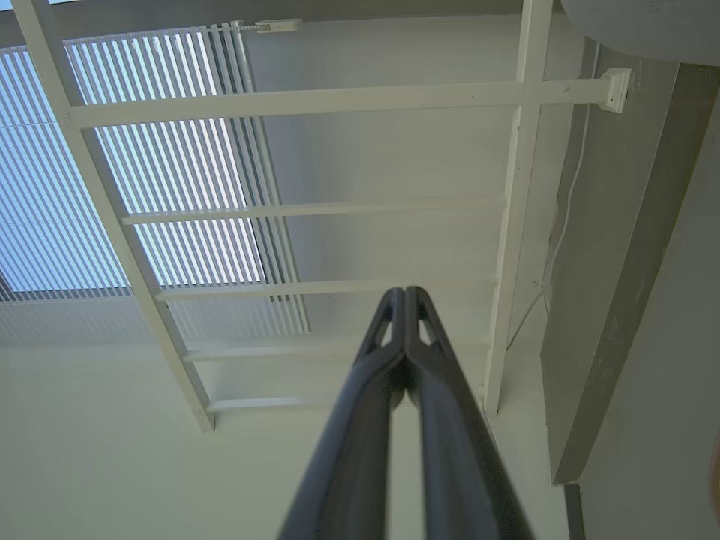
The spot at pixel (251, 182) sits ninety-four centimetres from the camera.
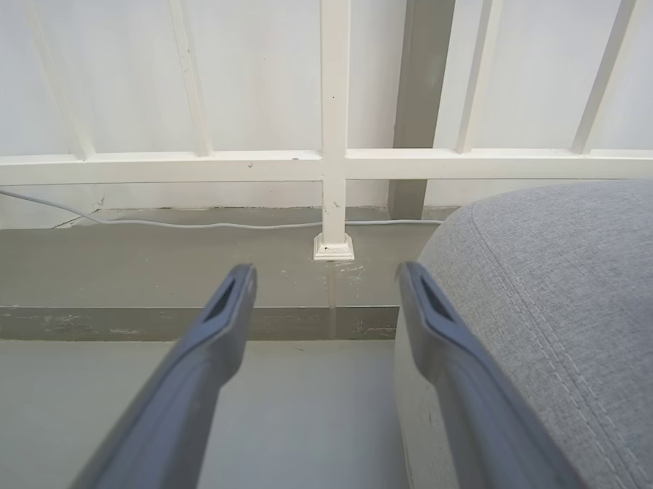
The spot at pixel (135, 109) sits seventy-five centimetres from the camera.
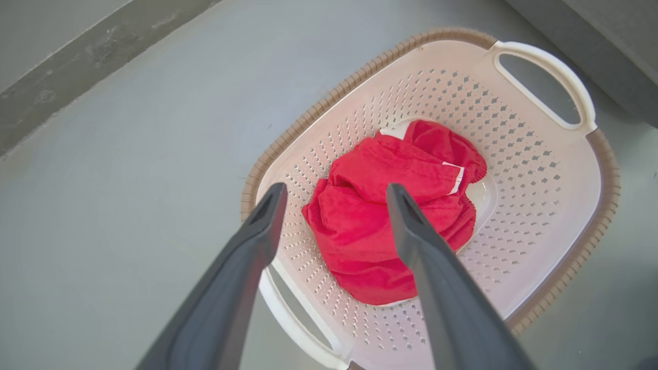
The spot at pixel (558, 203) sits twenty-two centimetres from the camera.
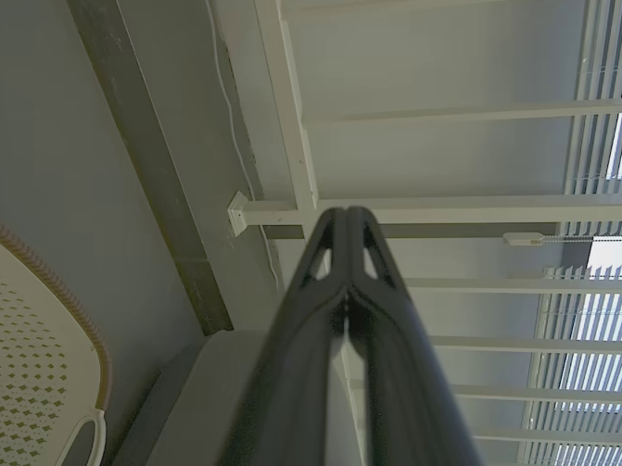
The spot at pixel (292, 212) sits ninety-four centimetres from the camera.
